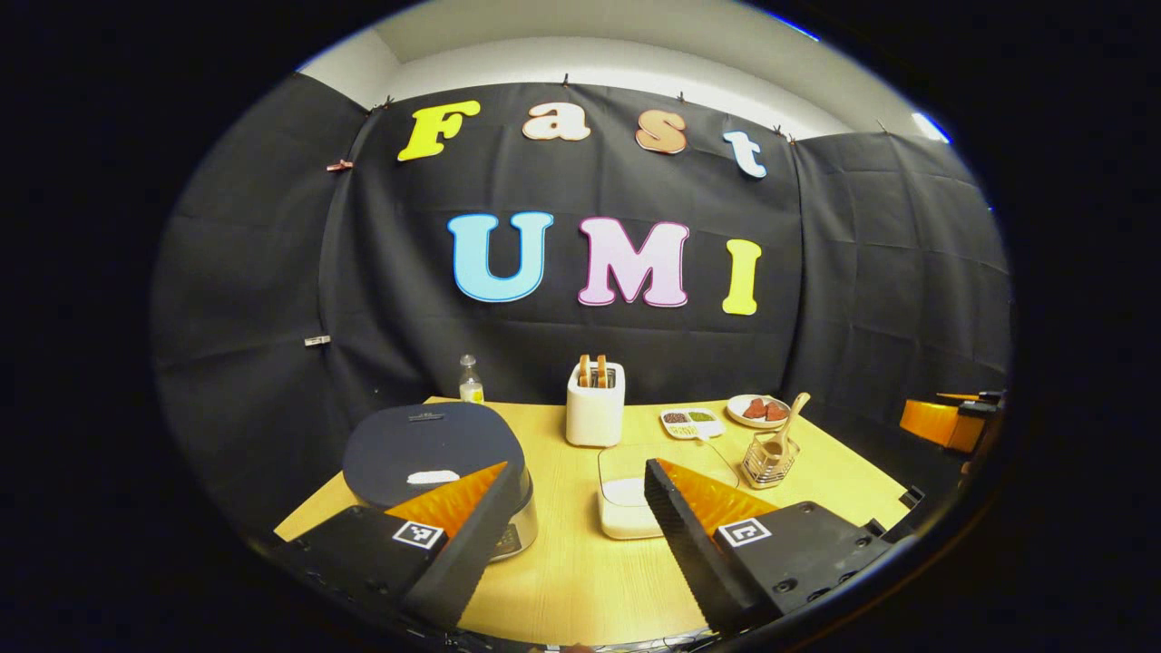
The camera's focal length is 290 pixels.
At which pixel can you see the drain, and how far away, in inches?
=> No drain in view, so I can't say.
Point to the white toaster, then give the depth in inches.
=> (596,404), 22in
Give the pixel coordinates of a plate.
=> (738,409)
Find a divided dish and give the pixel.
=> (691,422)
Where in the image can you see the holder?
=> (769,457)
